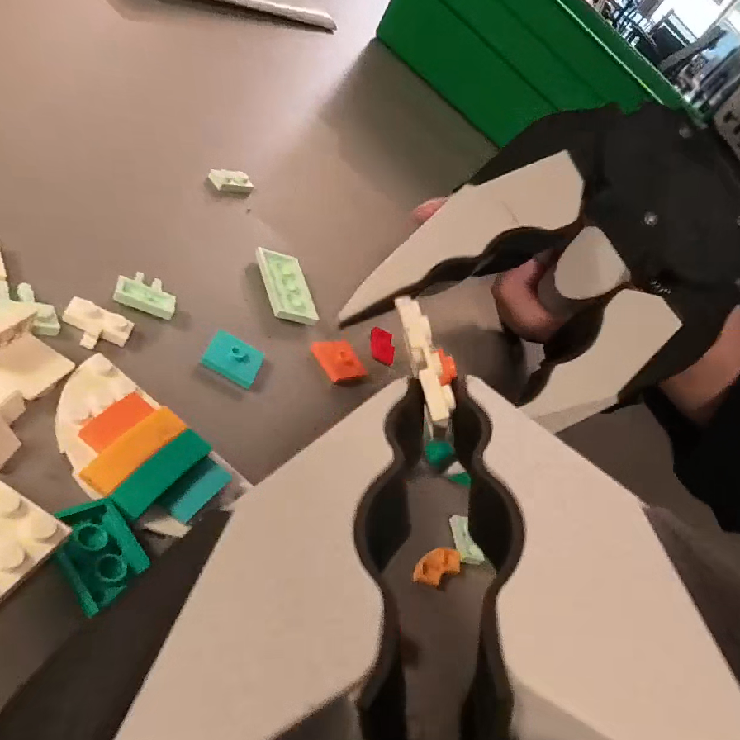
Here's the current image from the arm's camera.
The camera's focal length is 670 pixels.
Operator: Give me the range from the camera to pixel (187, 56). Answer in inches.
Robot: 13.3
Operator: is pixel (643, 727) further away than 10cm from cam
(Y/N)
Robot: N
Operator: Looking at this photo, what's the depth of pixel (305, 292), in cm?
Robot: 25.4
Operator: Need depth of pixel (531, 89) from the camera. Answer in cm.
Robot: 51.1
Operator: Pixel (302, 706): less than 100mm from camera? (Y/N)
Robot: Y
